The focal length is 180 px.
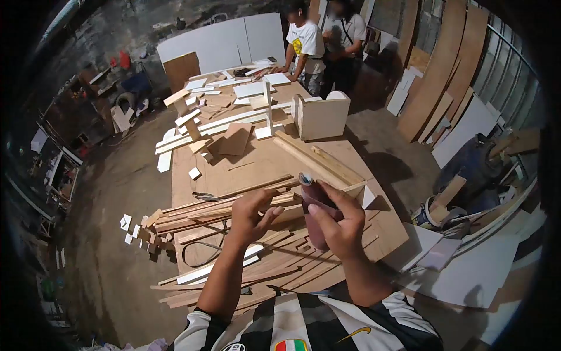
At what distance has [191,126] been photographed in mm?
971

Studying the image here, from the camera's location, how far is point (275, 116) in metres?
1.12

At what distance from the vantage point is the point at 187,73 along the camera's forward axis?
2549mm

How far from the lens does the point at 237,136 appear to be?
1.20m

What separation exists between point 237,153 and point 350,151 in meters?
0.73

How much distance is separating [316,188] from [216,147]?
1.00 meters

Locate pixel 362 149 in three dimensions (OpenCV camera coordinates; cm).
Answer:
(103.9, -24.2, 205.5)

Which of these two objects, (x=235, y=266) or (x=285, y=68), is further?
(x=285, y=68)

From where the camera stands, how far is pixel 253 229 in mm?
331

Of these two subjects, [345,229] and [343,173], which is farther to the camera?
[343,173]

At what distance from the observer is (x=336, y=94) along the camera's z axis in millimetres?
989

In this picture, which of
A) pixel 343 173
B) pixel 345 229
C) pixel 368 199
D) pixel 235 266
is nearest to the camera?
pixel 345 229

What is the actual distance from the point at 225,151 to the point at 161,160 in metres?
0.55

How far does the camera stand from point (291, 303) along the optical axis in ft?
1.24

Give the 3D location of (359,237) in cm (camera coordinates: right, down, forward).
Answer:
(13.8, 11.7, 26.9)

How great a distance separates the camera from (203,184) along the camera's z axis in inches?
39.90

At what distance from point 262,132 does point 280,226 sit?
25.92 inches

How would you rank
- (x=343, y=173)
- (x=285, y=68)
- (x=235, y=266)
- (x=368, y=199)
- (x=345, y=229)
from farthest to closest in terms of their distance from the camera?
(x=285, y=68) > (x=343, y=173) > (x=368, y=199) > (x=235, y=266) > (x=345, y=229)

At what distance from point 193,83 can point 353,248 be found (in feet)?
7.19

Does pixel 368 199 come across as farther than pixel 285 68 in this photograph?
No

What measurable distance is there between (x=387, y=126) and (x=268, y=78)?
7.061 ft

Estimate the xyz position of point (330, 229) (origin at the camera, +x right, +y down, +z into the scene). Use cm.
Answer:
(8.3, 9.6, 26.7)

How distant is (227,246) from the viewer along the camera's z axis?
342 mm
